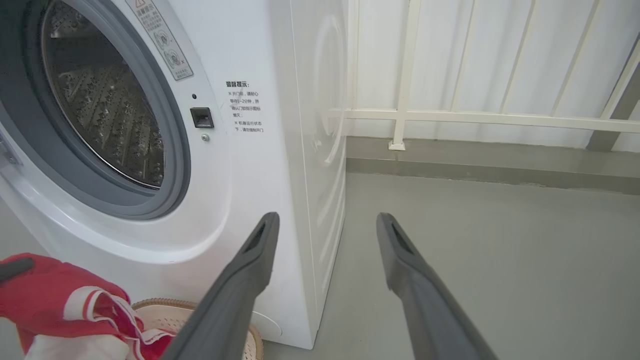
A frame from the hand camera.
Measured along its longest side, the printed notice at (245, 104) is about 4.6 centimeters.
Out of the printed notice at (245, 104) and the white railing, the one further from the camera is the white railing.
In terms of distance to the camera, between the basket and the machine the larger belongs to the basket.
